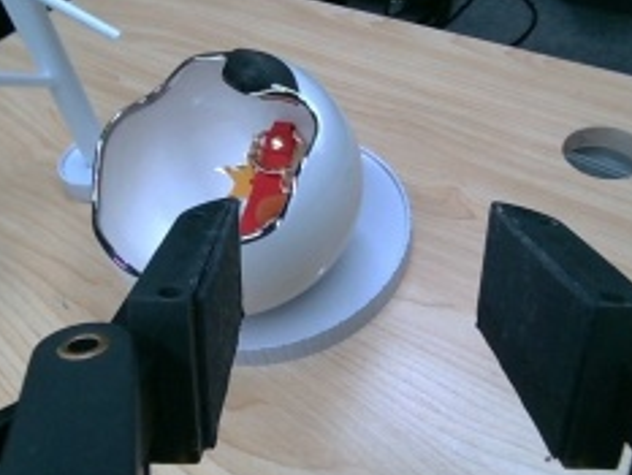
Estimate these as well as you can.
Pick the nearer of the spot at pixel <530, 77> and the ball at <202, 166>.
The ball at <202, 166>
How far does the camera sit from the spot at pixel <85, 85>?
19.7 inches
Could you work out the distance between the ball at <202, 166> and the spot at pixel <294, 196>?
4.8 inches
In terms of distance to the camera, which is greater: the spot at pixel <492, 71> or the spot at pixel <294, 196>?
The spot at pixel <492, 71>
